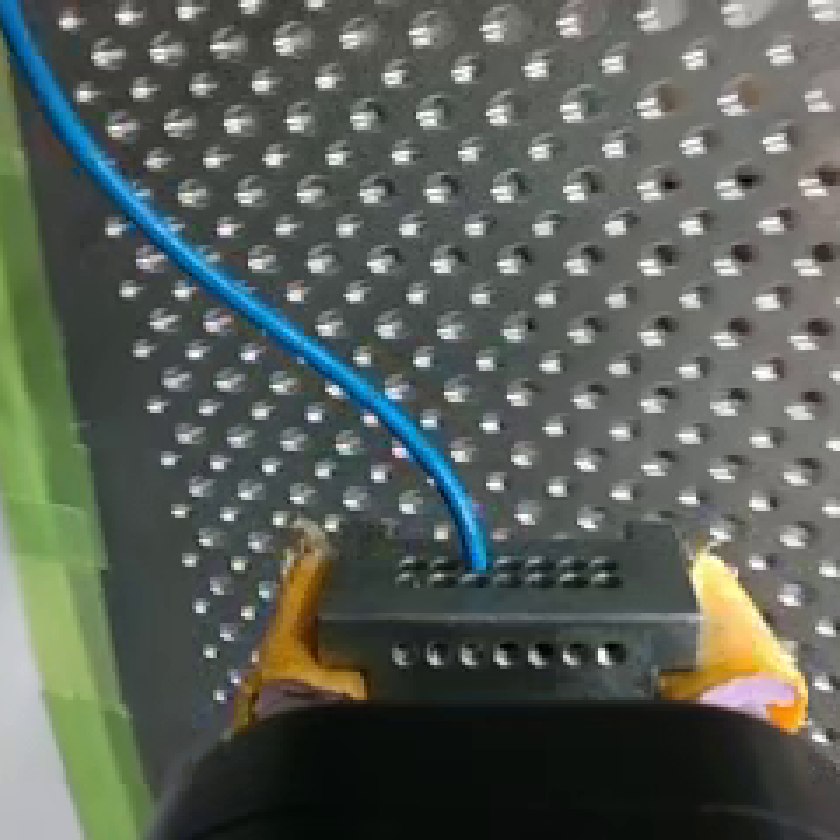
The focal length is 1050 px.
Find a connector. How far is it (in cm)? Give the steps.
Position in the image: (509, 586)
Endpoints: (319, 615), (697, 610)
Apparent size = √((697 − 319)² + (615 − 610)²) = 378 px
True size ≈ 4.0 cm
Distance from the camera = focal length × true size / apparent size = 1050 × 4.0 / 378 = 11.1 cm
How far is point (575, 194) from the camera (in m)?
0.28
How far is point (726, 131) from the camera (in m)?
0.26
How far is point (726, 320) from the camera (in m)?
0.28
